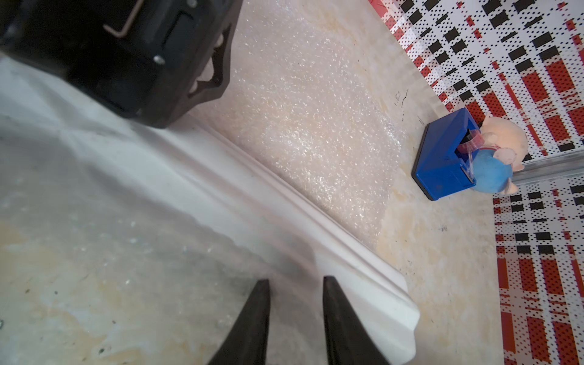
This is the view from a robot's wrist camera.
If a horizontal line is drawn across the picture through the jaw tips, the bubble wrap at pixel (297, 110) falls above it.
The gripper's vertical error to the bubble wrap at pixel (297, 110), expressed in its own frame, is 5 centimeters up.
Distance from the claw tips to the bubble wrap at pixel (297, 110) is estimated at 20 centimeters.
